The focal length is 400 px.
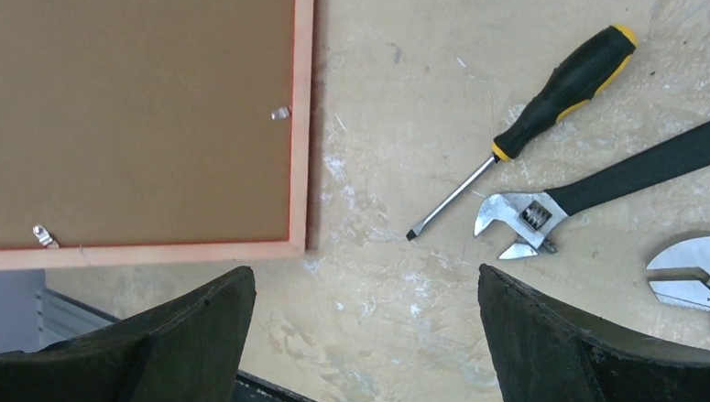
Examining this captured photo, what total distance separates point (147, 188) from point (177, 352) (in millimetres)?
296

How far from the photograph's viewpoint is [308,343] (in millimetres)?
398

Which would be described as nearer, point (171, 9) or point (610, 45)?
point (610, 45)

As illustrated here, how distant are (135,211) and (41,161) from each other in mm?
77

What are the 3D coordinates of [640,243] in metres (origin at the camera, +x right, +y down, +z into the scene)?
(0.184, 0.027, 0.247)

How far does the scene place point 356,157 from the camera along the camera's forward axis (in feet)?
1.141

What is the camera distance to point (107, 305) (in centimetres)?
58.6

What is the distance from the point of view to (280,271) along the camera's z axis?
0.406m

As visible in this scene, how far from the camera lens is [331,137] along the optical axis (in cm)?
35.9

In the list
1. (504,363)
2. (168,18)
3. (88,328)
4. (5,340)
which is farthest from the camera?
(5,340)

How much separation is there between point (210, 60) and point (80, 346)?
0.322 metres

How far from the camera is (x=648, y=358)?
6.0 centimetres

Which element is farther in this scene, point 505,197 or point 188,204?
point 188,204

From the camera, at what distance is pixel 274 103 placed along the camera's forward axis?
0.365m

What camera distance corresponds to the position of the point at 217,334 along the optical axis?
4.30 inches

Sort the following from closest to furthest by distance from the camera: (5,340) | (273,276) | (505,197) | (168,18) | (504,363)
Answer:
(504,363) → (505,197) → (168,18) → (273,276) → (5,340)

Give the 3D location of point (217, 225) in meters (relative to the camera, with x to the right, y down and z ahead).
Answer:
(-0.124, 0.022, 0.364)

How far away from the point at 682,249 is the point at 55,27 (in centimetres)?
46.5

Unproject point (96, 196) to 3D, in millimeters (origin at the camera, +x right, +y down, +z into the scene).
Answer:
(-214, -4, 334)

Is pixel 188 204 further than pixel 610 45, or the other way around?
pixel 188 204

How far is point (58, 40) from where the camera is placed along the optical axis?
0.317 metres

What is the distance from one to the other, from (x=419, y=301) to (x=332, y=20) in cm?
25.3

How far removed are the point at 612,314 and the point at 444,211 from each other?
135 mm
